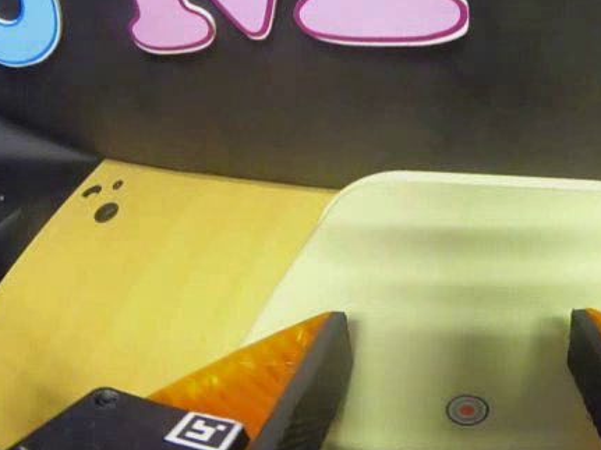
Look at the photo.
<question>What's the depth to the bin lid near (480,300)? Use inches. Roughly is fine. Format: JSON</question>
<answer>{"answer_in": 7}</answer>
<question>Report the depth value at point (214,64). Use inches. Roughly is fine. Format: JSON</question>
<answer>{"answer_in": 17}</answer>
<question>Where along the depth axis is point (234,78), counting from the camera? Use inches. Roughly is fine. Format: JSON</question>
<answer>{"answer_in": 17}</answer>
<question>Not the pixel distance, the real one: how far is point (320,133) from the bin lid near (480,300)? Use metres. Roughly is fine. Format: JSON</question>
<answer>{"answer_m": 0.36}</answer>
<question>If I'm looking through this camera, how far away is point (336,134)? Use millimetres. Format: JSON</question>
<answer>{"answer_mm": 492}</answer>
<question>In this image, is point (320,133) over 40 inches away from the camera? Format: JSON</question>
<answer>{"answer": false}</answer>
